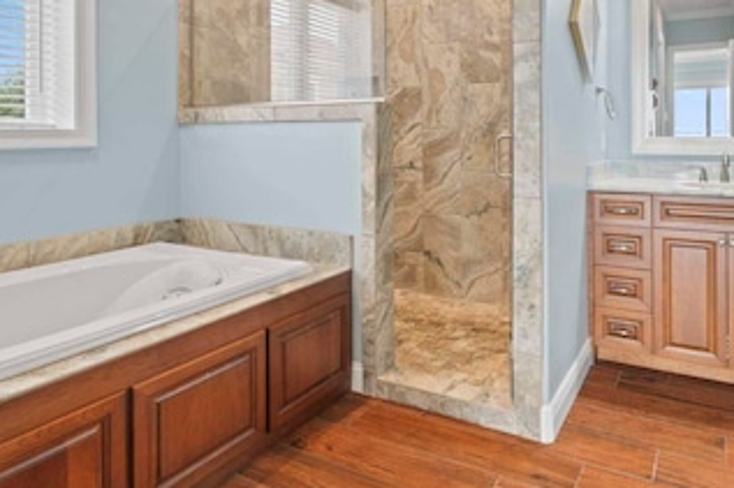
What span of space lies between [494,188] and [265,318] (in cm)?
183

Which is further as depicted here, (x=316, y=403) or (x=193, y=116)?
(x=193, y=116)

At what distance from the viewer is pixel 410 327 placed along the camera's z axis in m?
3.29

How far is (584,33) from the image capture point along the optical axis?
7.27 ft

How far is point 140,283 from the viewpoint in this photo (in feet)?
8.73

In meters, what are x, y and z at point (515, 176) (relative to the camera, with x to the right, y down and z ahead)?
(0.57, -0.26, 1.98)

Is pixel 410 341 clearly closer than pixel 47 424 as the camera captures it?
No

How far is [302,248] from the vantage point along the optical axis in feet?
8.76

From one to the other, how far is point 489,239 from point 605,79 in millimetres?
1215

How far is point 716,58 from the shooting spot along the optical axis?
2560mm

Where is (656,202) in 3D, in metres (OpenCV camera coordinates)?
(1.36, -0.20, 2.38)

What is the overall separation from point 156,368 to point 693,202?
87.3 inches

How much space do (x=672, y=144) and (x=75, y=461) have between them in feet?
9.46

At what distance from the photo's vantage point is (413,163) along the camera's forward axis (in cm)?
367

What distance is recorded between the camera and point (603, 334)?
104 inches

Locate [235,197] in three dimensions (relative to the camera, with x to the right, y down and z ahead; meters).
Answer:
(-0.65, -0.27, 2.89)

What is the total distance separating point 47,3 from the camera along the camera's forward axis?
250 cm

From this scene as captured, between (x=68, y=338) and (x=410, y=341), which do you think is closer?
(x=68, y=338)

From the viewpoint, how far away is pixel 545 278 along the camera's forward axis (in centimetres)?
199

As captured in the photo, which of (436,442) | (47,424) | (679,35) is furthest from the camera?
(679,35)

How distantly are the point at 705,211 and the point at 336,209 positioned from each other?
167cm

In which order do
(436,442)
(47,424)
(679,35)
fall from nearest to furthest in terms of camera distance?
(47,424)
(436,442)
(679,35)

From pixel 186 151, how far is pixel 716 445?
112 inches
